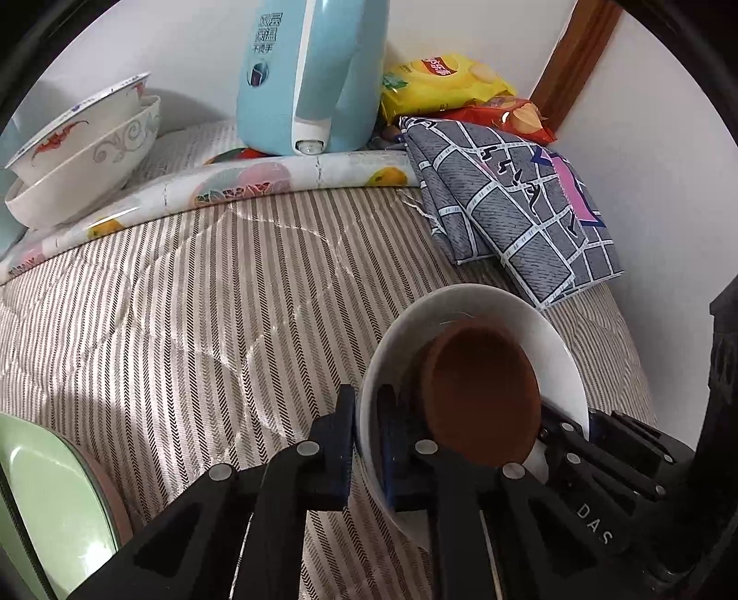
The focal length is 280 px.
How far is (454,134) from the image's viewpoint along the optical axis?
0.631 feet

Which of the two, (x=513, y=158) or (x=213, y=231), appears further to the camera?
(x=513, y=158)

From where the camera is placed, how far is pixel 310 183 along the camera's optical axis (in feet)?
0.67

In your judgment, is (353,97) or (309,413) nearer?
(309,413)

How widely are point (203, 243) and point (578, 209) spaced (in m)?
0.38

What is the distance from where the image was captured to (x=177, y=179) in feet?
0.55

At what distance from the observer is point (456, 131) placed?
7.69 inches

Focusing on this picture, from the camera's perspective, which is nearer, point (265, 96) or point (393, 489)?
point (393, 489)

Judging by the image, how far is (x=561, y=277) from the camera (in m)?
0.16

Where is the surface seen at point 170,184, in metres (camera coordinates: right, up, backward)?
(-0.150, 0.105, -0.163)

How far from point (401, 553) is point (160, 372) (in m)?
0.17

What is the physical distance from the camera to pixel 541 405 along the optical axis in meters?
0.12

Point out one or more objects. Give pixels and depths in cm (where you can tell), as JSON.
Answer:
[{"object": "green plate", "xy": [51, 517]}, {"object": "pale blue electric kettle", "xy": [308, 70]}, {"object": "glossy fruit-printed mat", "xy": [258, 177], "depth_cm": 18.4}, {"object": "folded grey grid-patterned cloth", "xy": [517, 211], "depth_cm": 16.6}, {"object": "yellow snack bag", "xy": [438, 86], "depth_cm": 23.2}, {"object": "bed", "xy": [193, 323], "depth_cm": 14.9}]

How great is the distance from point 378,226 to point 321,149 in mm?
86

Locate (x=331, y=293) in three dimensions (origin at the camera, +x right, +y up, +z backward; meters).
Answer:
(-0.021, 0.017, -0.179)

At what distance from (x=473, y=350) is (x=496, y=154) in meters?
0.20

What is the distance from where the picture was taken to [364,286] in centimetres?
18.6

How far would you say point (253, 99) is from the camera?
176 mm
